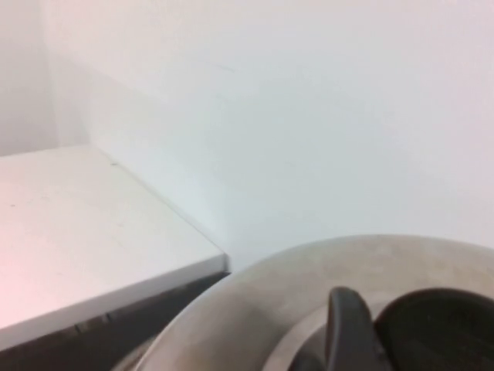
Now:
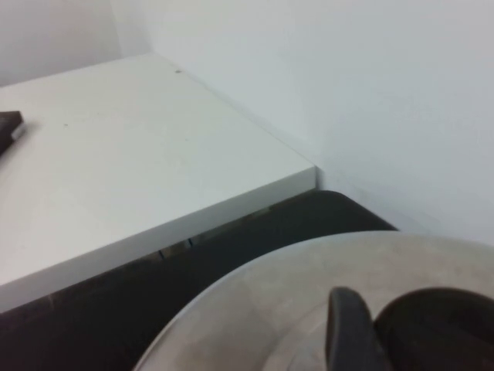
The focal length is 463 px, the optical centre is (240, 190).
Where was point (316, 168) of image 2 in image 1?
[224, 254]
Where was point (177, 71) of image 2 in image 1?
[112, 164]
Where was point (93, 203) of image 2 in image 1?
[39, 277]
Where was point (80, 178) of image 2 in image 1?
[27, 256]
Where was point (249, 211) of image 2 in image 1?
[170, 287]
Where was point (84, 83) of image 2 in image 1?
[28, 168]
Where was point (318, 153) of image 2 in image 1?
[226, 242]
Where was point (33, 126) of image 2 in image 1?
out of view
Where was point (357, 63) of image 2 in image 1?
[254, 183]
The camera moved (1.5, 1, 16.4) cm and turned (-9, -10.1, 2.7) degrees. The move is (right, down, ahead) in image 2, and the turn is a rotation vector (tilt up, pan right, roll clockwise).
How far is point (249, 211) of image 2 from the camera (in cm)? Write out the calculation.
Same point in image 1: (170, 287)
Lens distortion: small
With the camera's turn undone = (170, 287) rotated by (9, 10.1, -2.7) degrees = (256, 213)
Shift in x = 256 - 249 = 7 px, too small to triangulate
Depth by eye ≈ 55.1 cm
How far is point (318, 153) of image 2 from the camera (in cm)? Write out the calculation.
Same point in image 1: (226, 242)
Lens distortion: small
With the camera's turn undone = (226, 242) rotated by (9, 10.1, -2.7) degrees = (309, 168)
Shift in y = 168 - 153 = 15 px
Pixels from centre = 168 - 190 = -22 px
Depth = (focal length * move down - pixels from centre * move ahead) / shift = (463 * 1 - (-22) * 16.4) / 15 = (463 - (-360.8)) / 15 = 823.8 / 15 = 54.9 cm
